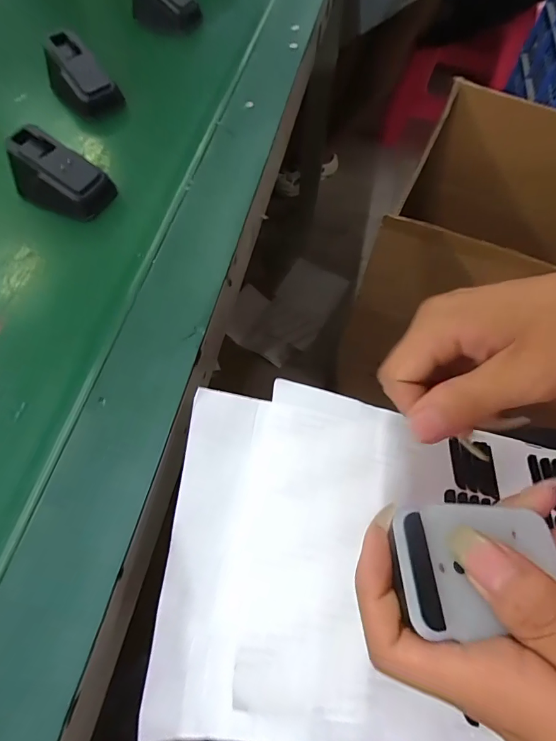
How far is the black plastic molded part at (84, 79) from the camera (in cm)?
35.6
